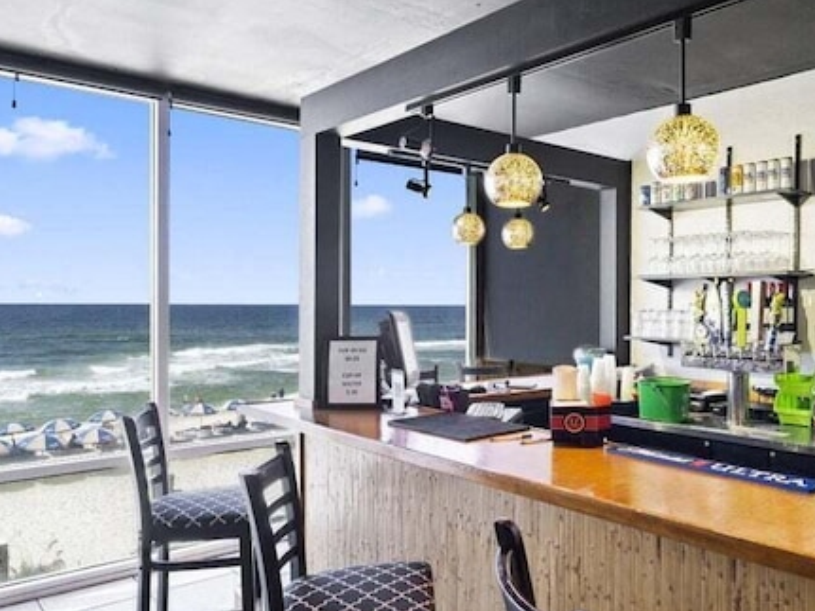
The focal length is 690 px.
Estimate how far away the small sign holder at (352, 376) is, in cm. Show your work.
Endpoints: (352, 337), (352, 408)
Physical size: about 32.7 cm
Size in pixels = 408 - 337 = 71 px
Distance = focal length * physical size / size in pixels = 690 * 32.7 / 71 = 317.8 cm
